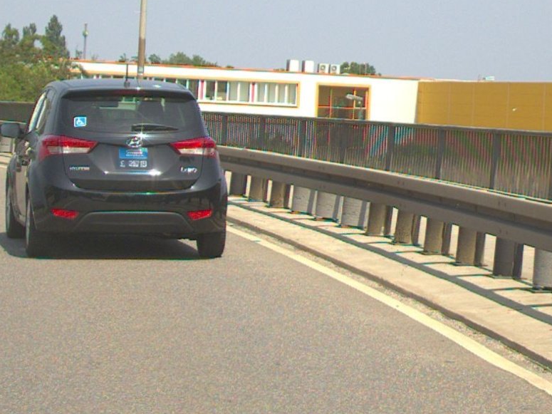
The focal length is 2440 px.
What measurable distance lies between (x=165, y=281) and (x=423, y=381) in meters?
6.54

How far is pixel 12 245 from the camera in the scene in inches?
903

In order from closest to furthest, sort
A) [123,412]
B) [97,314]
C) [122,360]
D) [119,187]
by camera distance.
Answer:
1. [123,412]
2. [122,360]
3. [97,314]
4. [119,187]

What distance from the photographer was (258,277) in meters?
19.6

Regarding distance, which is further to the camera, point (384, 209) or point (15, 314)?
point (384, 209)

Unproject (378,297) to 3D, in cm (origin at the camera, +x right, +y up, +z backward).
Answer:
(74, -65, -1774)

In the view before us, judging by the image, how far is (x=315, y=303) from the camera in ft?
56.1

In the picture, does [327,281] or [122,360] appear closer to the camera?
[122,360]

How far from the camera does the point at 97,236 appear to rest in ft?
69.4

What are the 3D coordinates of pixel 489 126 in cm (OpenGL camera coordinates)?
(272, 101, -3091)

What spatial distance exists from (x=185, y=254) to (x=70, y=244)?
3.67 feet

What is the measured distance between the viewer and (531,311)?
15.7 meters

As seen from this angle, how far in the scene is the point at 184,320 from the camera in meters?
15.7

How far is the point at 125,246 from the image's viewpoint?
23084 mm

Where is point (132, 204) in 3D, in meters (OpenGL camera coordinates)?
(-1.21, 0.02, -20.74)

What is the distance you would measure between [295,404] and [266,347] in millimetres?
2588

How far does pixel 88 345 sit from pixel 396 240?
903 centimetres

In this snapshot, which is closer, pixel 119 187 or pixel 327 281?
pixel 327 281

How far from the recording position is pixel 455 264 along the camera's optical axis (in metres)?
19.7

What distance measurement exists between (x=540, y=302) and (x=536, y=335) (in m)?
2.02

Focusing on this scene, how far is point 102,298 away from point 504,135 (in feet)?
44.7

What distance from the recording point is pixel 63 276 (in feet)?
64.1

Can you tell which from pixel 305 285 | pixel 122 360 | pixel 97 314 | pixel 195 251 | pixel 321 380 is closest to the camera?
pixel 321 380
